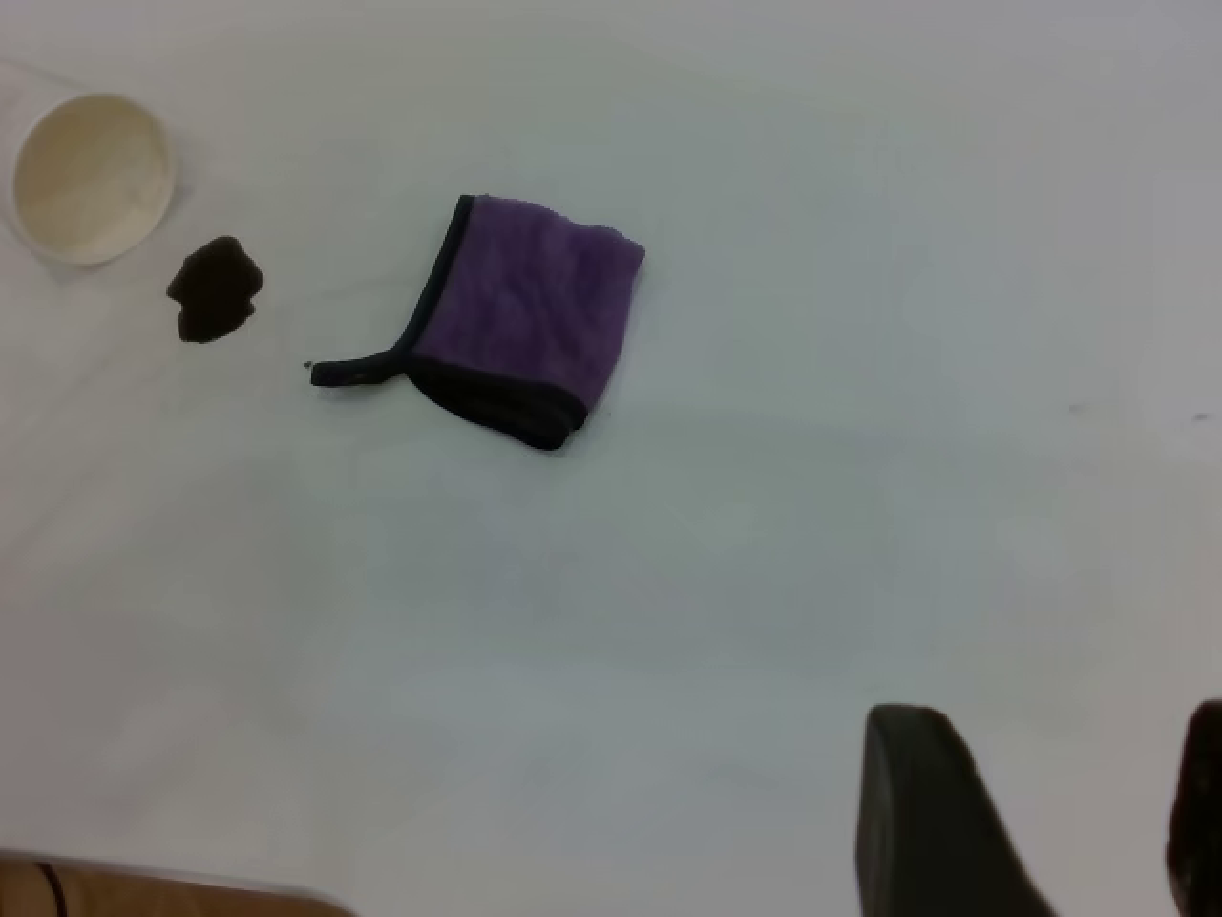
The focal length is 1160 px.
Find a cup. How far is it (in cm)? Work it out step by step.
Position in the image: (86, 157)
Endpoints: (87, 92), (87, 264)
Size in pixels = 264 - 92 = 172 px
Actual size ≈ 8.9 cm
Depth = focal length * actual size / size in pixels = 1160 * 8.9 / 172 = 60.0 cm
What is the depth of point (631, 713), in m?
0.50
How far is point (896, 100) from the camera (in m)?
0.68
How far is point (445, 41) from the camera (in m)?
0.70
